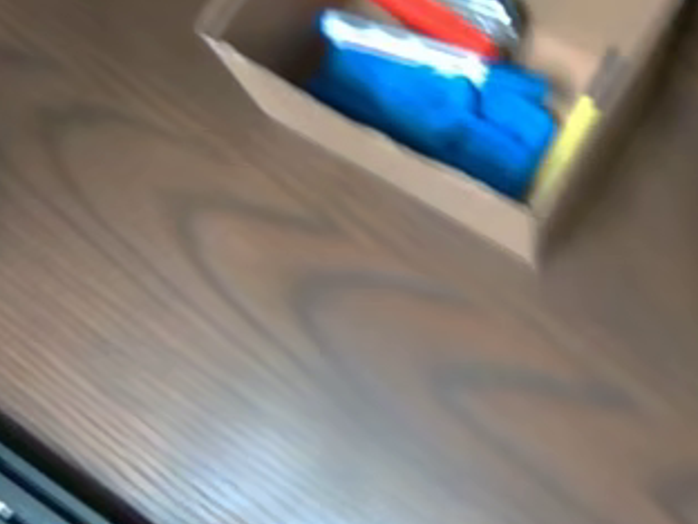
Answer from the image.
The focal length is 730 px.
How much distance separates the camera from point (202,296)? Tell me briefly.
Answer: Point (202,296) has a depth from the camera of 45.5 centimetres.
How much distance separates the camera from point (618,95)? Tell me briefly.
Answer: Point (618,95) has a depth from the camera of 34.7 centimetres.
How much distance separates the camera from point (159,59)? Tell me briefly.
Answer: Point (159,59) has a depth from the camera of 50.0 centimetres.
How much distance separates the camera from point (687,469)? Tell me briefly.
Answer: Point (687,469) has a depth from the camera of 36.6 centimetres.
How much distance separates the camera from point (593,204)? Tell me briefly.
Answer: Point (593,204) has a depth from the camera of 41.2 centimetres.
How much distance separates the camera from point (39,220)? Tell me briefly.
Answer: Point (39,220) has a depth from the camera of 49.3 centimetres.
